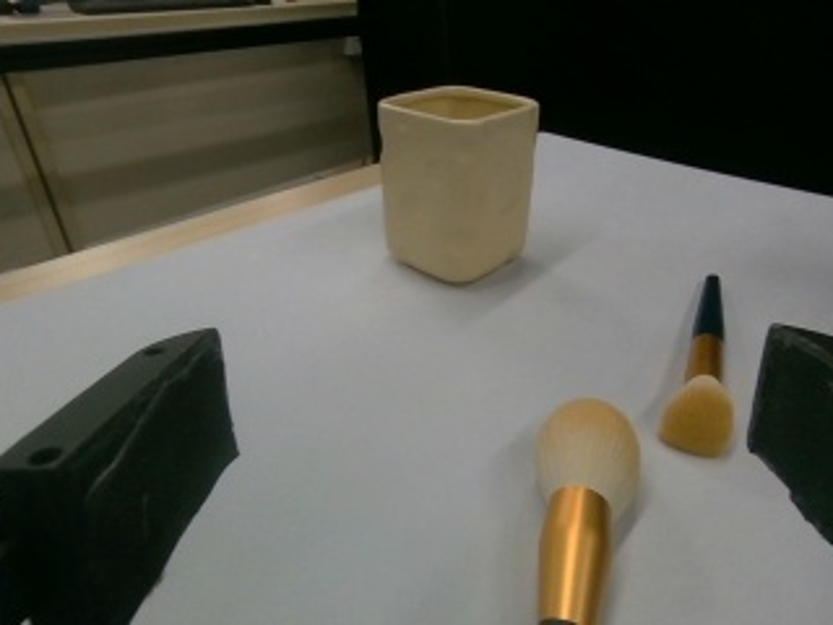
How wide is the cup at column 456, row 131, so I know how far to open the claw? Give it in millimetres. Best guess: 96 mm.
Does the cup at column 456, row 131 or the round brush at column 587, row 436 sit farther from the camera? The cup is further away.
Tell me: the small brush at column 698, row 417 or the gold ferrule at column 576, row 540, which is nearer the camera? Closer: the gold ferrule
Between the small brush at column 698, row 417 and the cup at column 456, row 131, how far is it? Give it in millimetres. Roughly 193 mm in a straight line.
